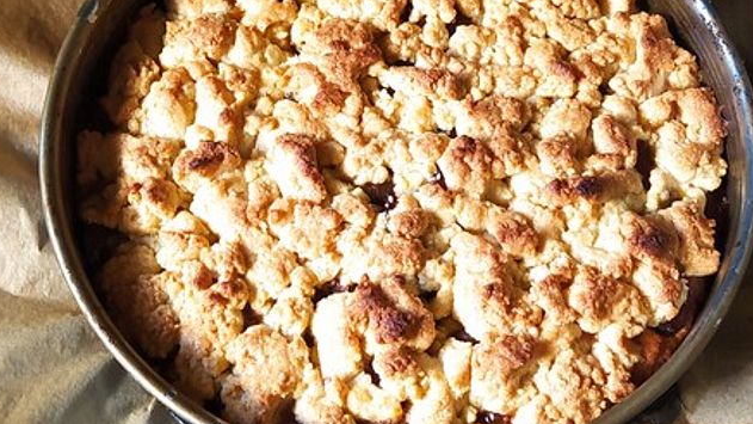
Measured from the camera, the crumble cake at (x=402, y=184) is 70.4 centimetres away.
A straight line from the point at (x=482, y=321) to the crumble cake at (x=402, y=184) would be 6.2 centimetres long.
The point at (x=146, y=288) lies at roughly 68.9 centimetres from the camera.
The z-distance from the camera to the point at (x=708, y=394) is 73.5 centimetres.
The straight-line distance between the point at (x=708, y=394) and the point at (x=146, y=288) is 22.2 centimetres.
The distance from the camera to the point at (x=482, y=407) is 67.8 centimetres.
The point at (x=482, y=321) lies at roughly 68.1 centimetres from the camera.
